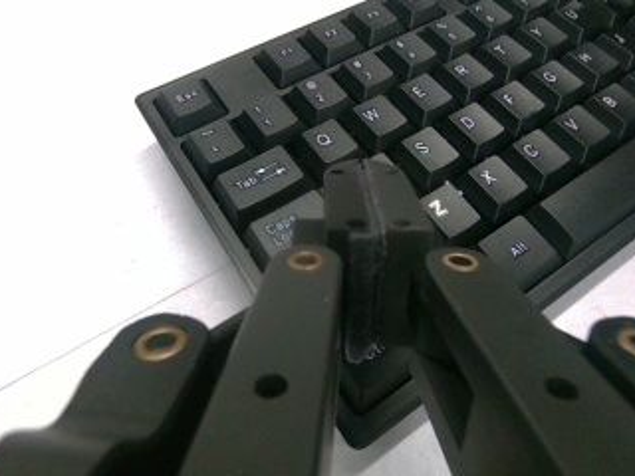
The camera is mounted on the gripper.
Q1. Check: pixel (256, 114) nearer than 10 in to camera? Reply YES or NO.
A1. YES

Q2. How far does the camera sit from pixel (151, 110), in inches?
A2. About 5.6 in

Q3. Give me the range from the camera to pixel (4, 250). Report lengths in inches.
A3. About 5.3 in

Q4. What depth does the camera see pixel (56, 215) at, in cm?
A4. About 14.2 cm

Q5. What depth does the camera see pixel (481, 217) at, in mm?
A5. About 123 mm

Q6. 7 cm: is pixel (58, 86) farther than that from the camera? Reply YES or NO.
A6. YES

